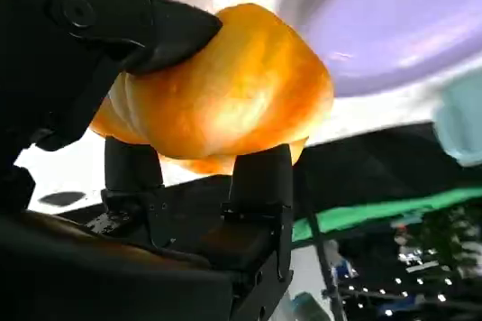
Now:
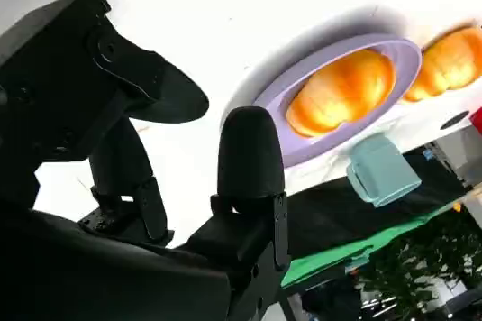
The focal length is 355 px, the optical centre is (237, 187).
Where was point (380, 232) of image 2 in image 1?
[444, 193]
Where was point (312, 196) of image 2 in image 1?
[373, 141]
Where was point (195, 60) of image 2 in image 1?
out of view
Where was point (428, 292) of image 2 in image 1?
[473, 259]
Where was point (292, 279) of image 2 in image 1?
[333, 227]
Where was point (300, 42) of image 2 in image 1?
out of view
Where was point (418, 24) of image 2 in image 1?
out of view
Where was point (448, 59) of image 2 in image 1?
out of view
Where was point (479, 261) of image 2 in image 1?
out of view
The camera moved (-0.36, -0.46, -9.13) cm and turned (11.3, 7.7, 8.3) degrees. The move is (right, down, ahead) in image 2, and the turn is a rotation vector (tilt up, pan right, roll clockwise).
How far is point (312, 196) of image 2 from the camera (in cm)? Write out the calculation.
Match in image 1: (373, 141)
Lens distortion: small
Corrected for the turn = (373, 141) rotated by (-11.3, -7.7, -8.3) degrees = (317, 197)
Shift in x = 317 - 312 = 5 px, too small to triangulate
Depth by eye ~ 102.4 cm
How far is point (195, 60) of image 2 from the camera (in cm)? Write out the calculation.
Match in image 1: out of view, so can't triangulate
Depth by eye ~ 23.1 cm
